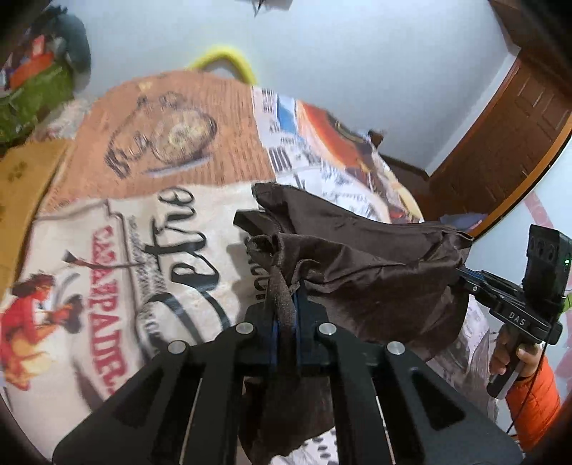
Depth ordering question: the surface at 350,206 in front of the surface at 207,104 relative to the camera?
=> yes
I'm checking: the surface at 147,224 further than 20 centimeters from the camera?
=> yes
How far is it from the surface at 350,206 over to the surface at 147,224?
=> A string stretched from the surface at 350,206 to the surface at 147,224 would measure 28.3 centimeters.
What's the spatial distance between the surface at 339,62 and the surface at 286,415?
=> The direct distance between the surface at 339,62 and the surface at 286,415 works out to 148.0 centimeters.
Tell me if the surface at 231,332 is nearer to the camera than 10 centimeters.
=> yes
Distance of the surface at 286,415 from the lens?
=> In camera coordinates, the surface at 286,415 has a depth of 7.6 centimeters.
